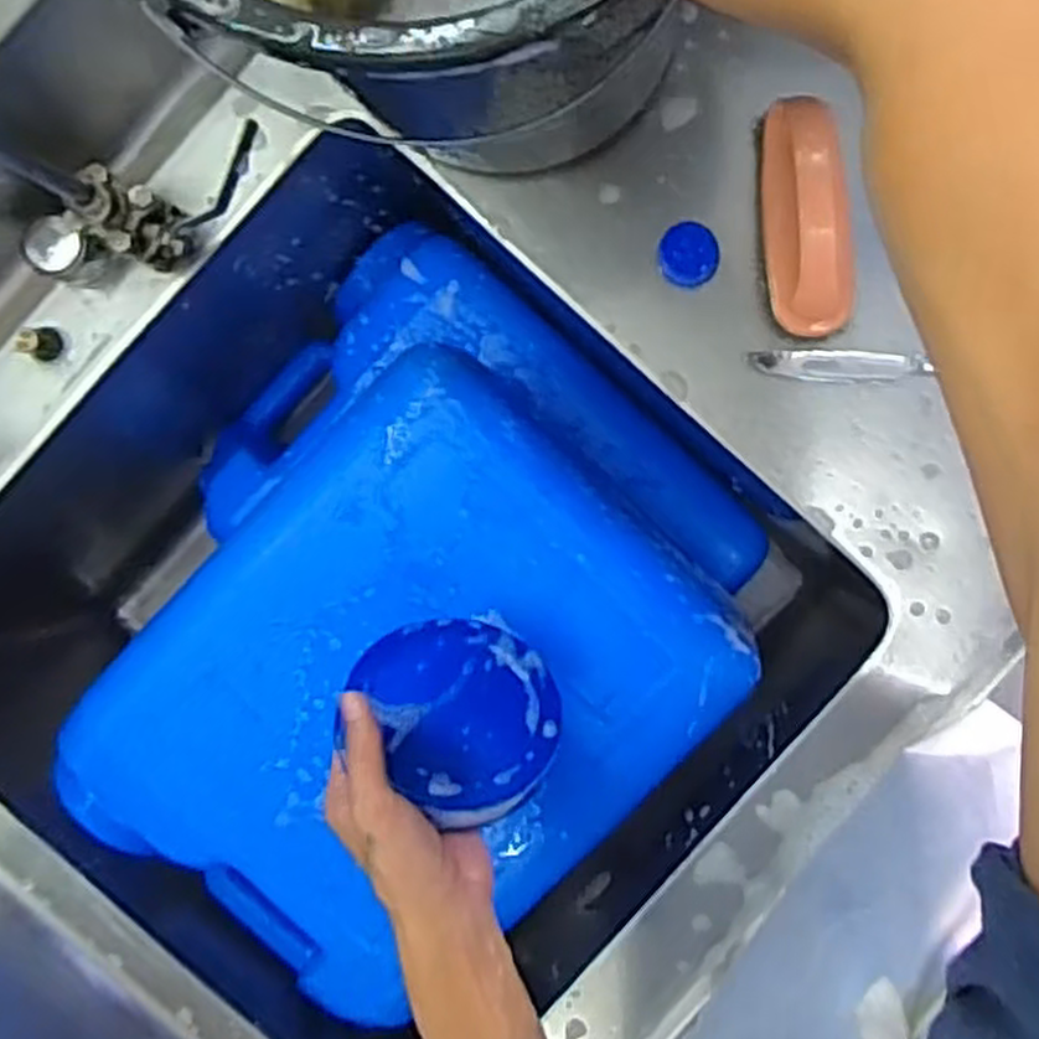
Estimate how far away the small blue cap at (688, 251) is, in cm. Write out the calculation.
Endpoints: (688, 220), (688, 289)
Physical size ~ 4.5 cm
Apparent size = 289 - 220 = 69 px
Focal length ~ 970 px
Depth = focal length * physical size / apparent size = 970 * 4.5 / 69 = 63.3 cm
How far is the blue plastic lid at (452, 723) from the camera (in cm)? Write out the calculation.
Endpoints: (417, 622), (508, 813)
Physical size ~ 11.9 cm
Apparent size = sqrt((508 - 417)**2 + (813 - 622)**2) = 212 px
Depth = focal length * physical size / apparent size = 970 * 11.9 / 212 = 54.4 cm
